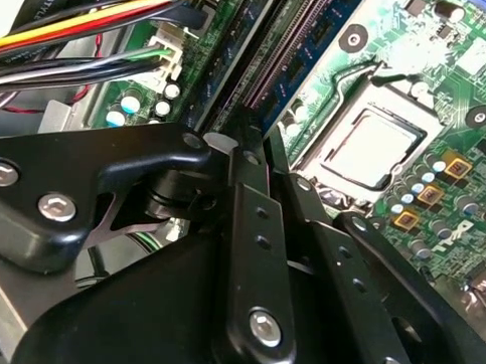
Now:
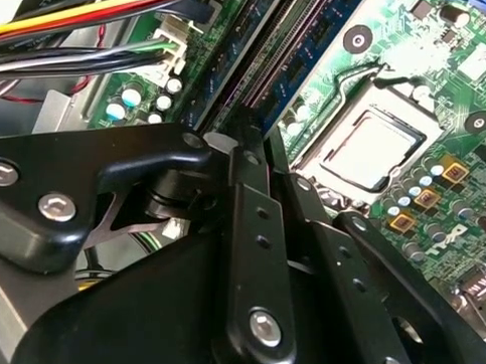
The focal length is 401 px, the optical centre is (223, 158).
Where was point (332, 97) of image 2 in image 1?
[330, 96]
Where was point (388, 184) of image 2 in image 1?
[391, 182]
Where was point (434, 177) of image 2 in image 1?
[436, 173]
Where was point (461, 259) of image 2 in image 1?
[468, 255]
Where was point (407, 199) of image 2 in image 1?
[410, 196]
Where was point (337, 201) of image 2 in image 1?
[340, 200]
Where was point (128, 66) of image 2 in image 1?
[125, 74]
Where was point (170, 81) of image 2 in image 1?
[168, 87]
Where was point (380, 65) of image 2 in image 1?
[377, 63]
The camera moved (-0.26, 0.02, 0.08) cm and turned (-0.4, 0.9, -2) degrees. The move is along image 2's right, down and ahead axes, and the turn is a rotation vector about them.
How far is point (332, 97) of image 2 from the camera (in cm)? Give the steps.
Same point in image 1: (330, 96)
Lens distortion: small
With the camera's turn undone = (330, 96) rotated by (0.4, -0.9, 2) degrees = (326, 97)
Disparity in x = 326 - 332 = -6 px, too small to triangulate
Estimated depth ≈ 17.5 cm
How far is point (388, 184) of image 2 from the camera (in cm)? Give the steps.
Same point in image 1: (391, 182)
Lens distortion: small
With the camera's turn undone = (391, 182) rotated by (0.4, -0.9, 2) degrees = (383, 185)
Disparity in x = 383 - 388 = -5 px, too small to triangulate
Estimated depth ≈ 19.5 cm
